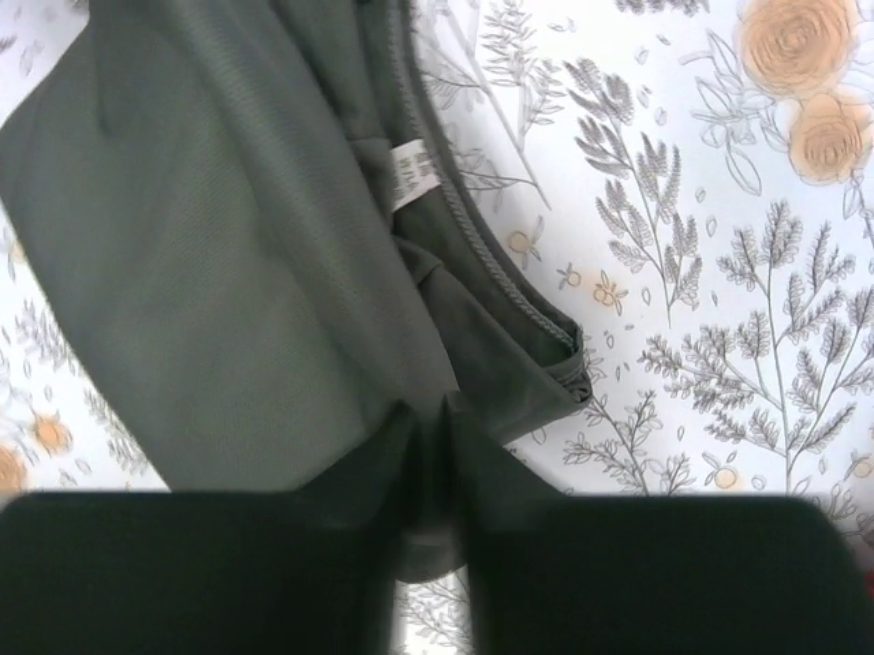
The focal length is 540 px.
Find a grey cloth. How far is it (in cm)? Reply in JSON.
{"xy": [195, 167], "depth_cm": 18.3}
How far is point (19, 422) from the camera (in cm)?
26.4
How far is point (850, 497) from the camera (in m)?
0.223
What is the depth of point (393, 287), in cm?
13.9
